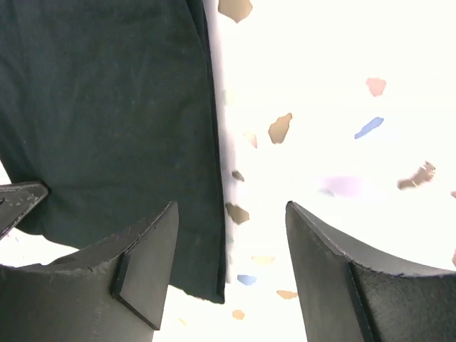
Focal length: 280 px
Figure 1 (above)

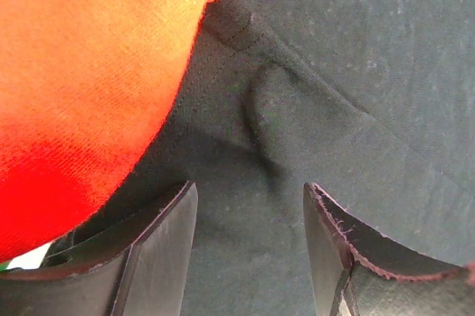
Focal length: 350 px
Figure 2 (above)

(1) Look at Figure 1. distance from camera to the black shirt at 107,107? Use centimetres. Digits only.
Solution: 21.4
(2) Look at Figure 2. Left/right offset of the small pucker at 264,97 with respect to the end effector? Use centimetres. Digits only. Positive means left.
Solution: -0.7
